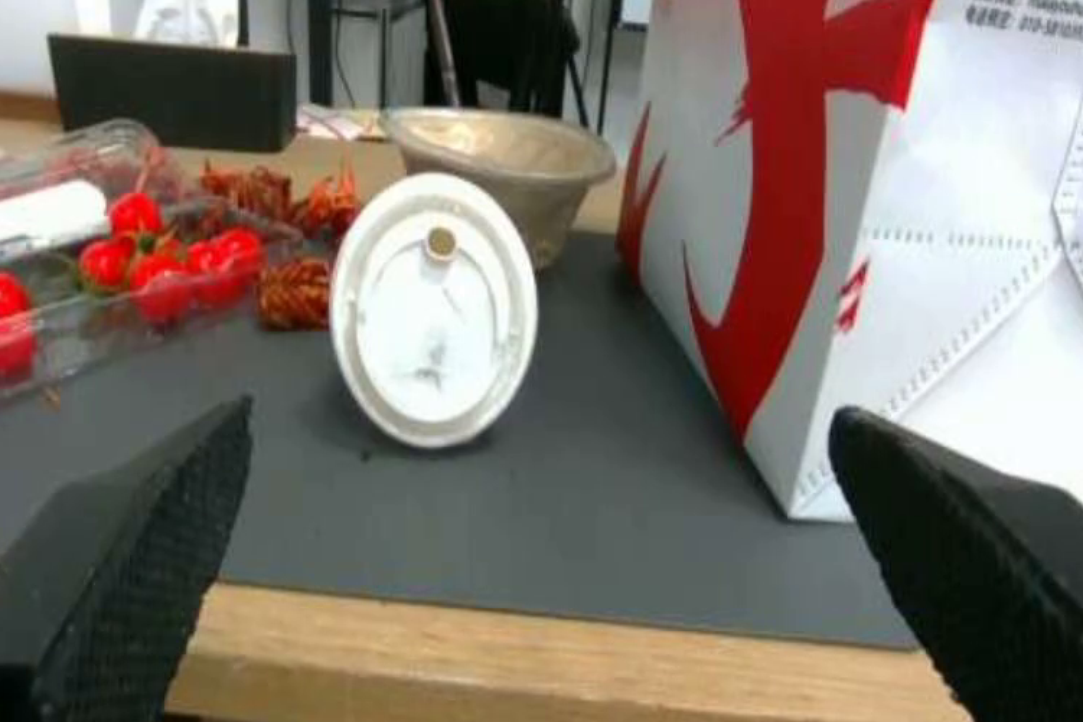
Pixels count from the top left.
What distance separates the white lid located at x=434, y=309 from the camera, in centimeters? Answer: 30.1 centimeters
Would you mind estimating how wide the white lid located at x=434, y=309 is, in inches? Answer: 3.6 inches
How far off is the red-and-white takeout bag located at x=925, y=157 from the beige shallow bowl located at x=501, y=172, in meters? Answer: 0.240 meters
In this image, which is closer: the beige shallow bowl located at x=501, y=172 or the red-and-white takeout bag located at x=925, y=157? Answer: the red-and-white takeout bag
